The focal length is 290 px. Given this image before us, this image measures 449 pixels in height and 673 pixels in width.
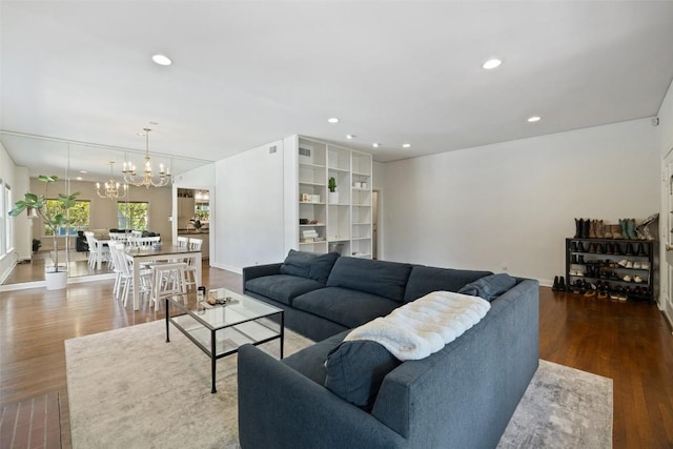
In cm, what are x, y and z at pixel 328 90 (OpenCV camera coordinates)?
(-9, -158, 349)

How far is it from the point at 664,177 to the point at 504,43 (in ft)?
11.5

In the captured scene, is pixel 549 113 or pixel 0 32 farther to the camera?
pixel 549 113

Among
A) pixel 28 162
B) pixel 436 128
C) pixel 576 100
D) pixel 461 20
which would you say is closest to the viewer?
pixel 461 20

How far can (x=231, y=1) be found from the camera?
80.1 inches

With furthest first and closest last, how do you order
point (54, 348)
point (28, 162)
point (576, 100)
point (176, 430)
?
1. point (28, 162)
2. point (576, 100)
3. point (54, 348)
4. point (176, 430)

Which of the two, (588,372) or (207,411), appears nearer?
(207,411)

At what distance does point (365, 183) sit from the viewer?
7.02 m

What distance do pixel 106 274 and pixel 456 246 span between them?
7.48 meters

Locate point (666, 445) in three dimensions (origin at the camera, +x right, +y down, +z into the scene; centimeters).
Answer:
(187, 125, 167)

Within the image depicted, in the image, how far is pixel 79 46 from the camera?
257 centimetres

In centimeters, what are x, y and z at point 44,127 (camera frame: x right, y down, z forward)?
(-477, -158, 482)

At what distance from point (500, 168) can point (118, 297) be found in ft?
23.6

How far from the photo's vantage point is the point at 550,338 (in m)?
3.14

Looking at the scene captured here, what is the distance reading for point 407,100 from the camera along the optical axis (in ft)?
12.4

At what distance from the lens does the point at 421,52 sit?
267cm

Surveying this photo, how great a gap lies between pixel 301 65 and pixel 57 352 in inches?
141

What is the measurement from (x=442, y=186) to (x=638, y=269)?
11.7 ft

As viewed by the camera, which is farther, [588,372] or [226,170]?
[226,170]

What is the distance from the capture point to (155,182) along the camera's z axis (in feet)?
23.8

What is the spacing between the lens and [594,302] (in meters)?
4.42

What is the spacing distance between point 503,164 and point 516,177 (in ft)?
1.21

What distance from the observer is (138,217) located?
274 inches
